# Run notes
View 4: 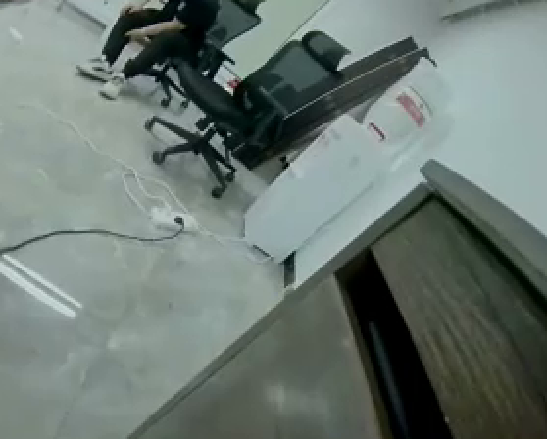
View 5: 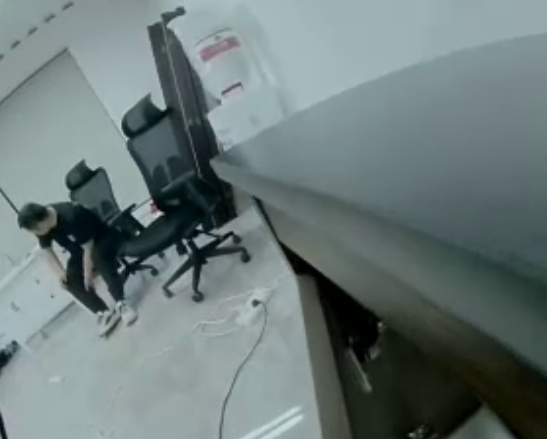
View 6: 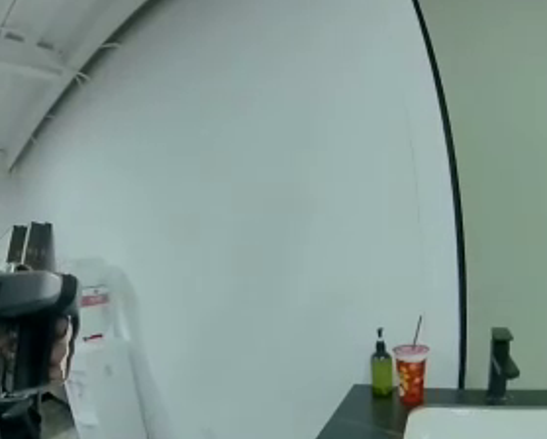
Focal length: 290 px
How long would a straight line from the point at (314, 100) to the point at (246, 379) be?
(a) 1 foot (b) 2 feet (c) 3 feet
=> (c) 3 feet
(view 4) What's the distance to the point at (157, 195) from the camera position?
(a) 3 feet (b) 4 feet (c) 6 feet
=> (b) 4 feet
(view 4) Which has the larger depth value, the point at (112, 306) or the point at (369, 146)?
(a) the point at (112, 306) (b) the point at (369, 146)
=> (b) the point at (369, 146)
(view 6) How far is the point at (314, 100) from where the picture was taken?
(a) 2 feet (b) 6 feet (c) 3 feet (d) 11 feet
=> (c) 3 feet
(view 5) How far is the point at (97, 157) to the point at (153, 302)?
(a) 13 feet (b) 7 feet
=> (b) 7 feet
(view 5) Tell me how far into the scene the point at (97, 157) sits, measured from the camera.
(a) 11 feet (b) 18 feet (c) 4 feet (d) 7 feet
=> (a) 11 feet
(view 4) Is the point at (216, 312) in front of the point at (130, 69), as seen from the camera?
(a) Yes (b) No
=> (a) Yes
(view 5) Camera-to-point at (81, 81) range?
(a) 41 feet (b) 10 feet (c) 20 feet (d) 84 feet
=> (b) 10 feet
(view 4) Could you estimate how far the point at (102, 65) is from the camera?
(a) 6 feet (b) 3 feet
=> (a) 6 feet
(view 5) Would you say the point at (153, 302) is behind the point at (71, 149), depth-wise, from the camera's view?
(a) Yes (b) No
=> (b) No
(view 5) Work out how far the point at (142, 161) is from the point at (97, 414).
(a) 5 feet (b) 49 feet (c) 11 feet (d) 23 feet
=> (a) 5 feet
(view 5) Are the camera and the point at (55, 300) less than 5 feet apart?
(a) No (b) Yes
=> (a) No
